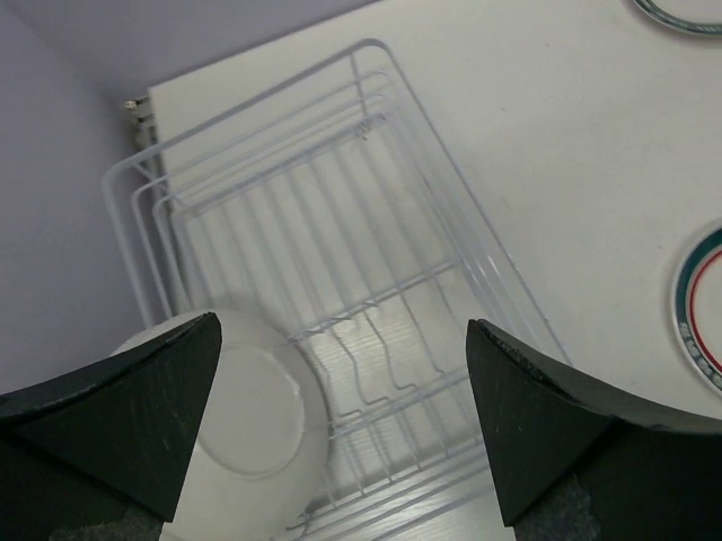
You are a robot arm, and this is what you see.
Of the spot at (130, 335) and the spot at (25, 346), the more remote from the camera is the spot at (130, 335).
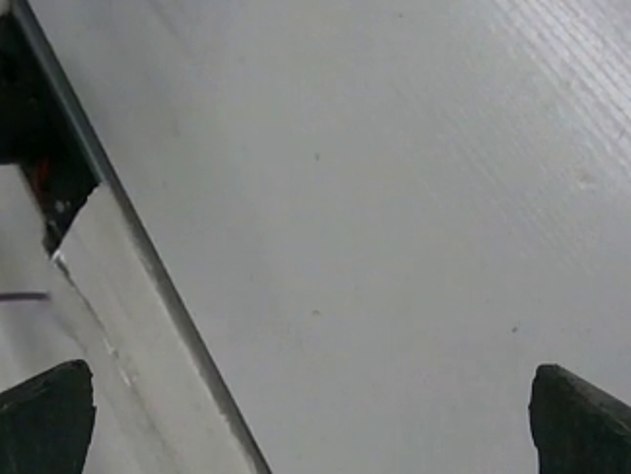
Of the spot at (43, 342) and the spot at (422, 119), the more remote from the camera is the spot at (43, 342).
